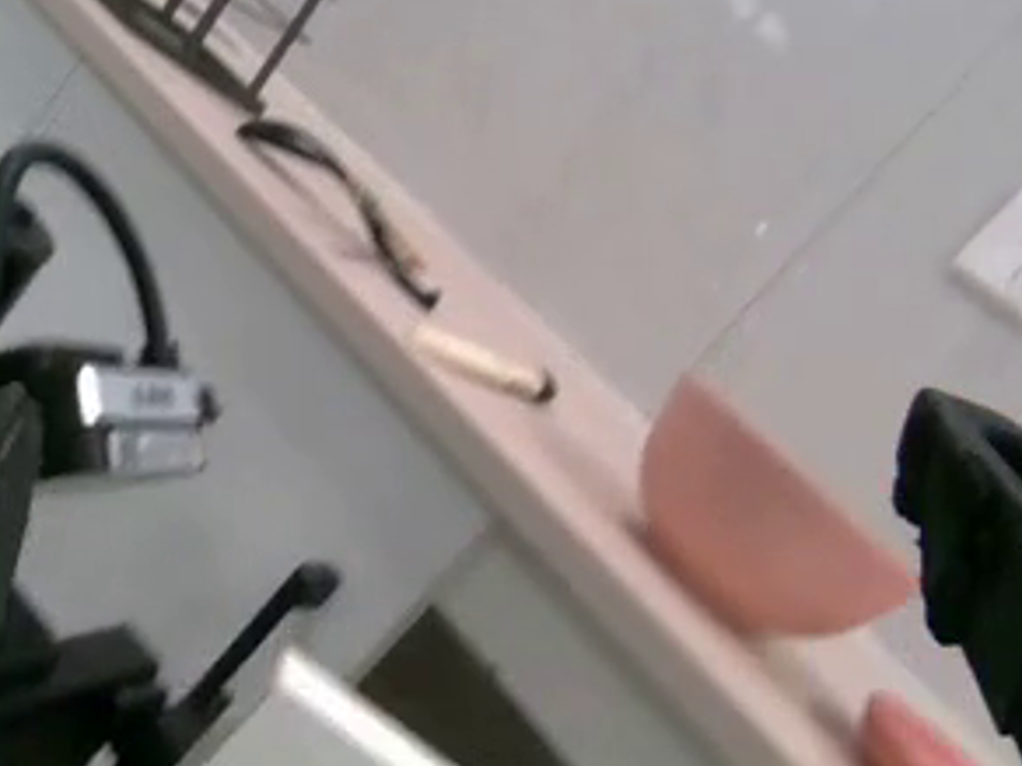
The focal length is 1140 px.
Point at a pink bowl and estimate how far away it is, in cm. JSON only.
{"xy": [757, 540], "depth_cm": 47.6}
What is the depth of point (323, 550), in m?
0.515
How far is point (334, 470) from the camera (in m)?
0.520
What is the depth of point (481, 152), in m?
1.245
